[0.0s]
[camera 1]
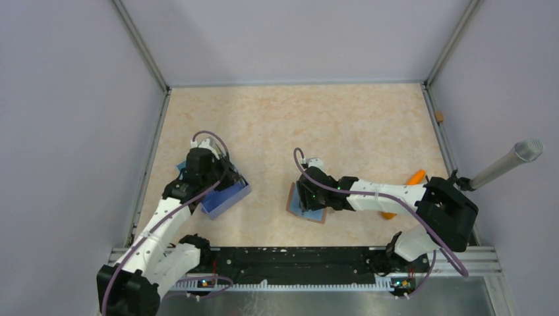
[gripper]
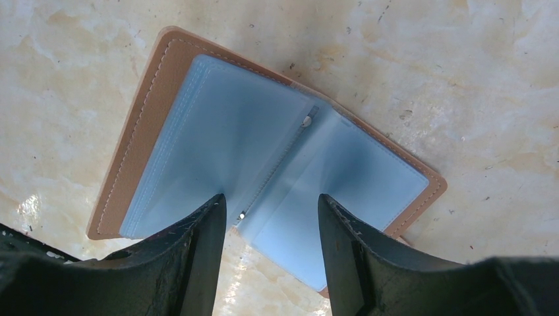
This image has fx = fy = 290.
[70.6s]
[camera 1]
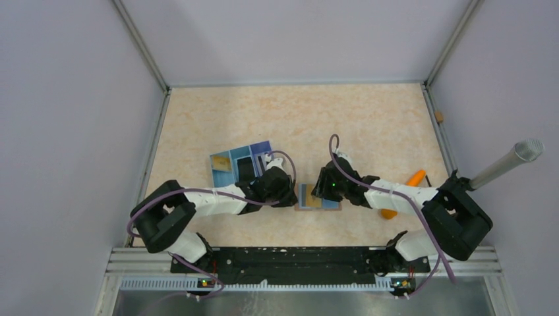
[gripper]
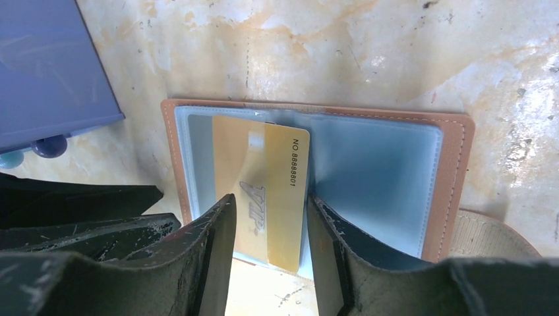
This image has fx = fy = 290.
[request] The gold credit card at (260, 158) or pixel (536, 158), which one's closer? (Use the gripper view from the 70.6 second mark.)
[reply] pixel (536, 158)
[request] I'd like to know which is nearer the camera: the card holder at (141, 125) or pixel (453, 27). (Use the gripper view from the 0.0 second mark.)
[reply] the card holder at (141, 125)
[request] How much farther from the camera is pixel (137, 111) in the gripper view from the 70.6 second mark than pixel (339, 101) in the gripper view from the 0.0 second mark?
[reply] 48 mm
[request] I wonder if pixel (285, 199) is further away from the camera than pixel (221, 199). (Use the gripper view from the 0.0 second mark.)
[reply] yes
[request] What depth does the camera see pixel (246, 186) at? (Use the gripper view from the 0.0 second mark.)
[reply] 152 mm
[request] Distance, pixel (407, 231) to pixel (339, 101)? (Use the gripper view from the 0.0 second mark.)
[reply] 84 mm
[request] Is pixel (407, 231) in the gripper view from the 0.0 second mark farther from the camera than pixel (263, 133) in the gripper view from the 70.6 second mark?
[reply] yes
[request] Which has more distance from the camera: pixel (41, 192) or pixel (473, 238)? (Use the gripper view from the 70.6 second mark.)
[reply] pixel (41, 192)
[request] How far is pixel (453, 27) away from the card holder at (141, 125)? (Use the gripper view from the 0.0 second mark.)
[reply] 138 mm
